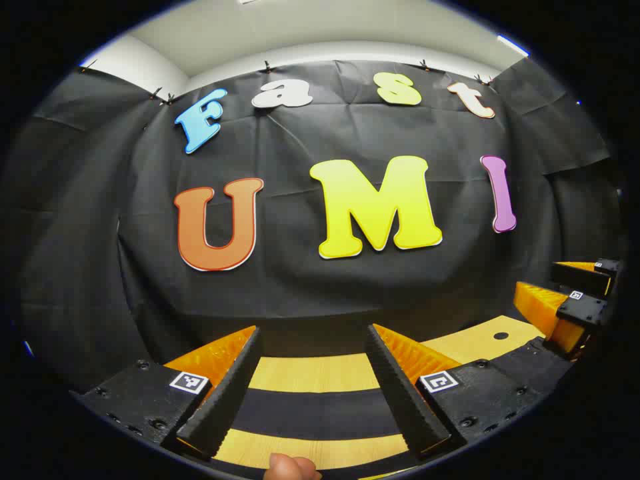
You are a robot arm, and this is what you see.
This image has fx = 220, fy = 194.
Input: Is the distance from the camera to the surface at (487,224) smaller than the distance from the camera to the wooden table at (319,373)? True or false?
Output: false
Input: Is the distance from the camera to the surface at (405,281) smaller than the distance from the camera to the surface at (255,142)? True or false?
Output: true
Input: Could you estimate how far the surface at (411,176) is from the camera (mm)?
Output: Approximately 651 millimeters.
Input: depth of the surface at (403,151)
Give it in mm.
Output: Maybe 675 millimeters.
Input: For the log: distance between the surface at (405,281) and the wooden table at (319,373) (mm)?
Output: ~425 millimeters
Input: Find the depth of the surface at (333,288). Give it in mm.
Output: I'd estimate 619 millimeters.
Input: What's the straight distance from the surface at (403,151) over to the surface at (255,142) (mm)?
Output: 555 millimeters
